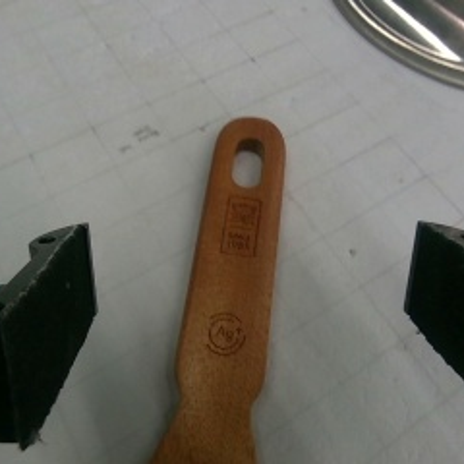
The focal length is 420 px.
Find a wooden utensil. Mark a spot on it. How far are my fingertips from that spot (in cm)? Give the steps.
Where the fingertips would meet: pixel (239, 255), depth ≈ 11.2 cm
Wooden utensil: pixel (236, 261), depth ≈ 12.7 cm
Ahead = object depth − fingertip depth = 12.7 − 11.2 = 1.5 cm
Right of the fingertips ≈ 0.0 cm
Down from the fingertips ≈ 0.3 cm
Total distance = √(ahead² + right² + down²) = √(1.5² + 0.0² + 0.3²) = 1.5 cm
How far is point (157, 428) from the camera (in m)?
0.114
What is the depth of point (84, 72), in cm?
16.5
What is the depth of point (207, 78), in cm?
16.6
